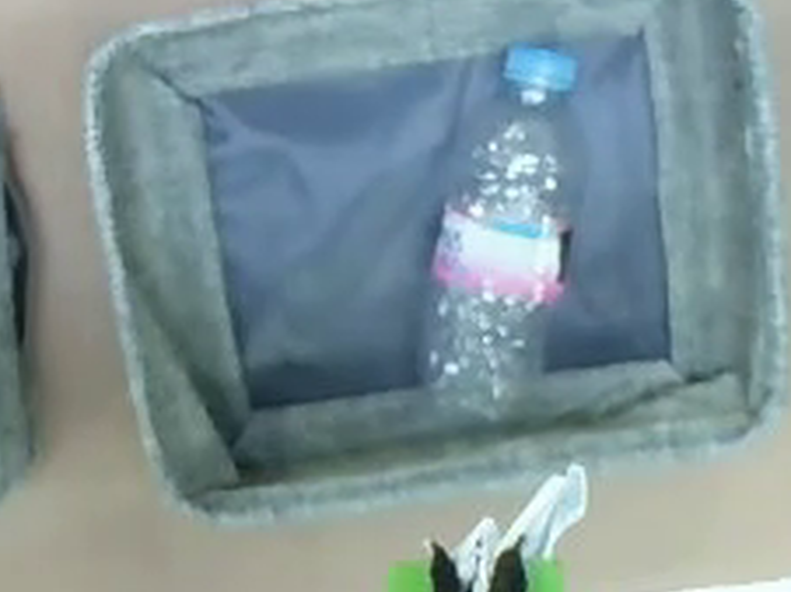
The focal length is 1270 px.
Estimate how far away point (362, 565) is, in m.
0.644
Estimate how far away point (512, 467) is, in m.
0.556
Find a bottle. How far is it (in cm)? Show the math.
Position in the image: (502, 250)
Edge pixels: (483, 412), (526, 46)
Apparent size = sqrt((526 - 483)**2 + (412 - 46)**2) = 369 px
True size ~ 16.5 cm
Distance from the camera = focal length * true size / apparent size = 1270 * 16.5 / 369 = 56.8 cm
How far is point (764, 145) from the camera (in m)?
0.518
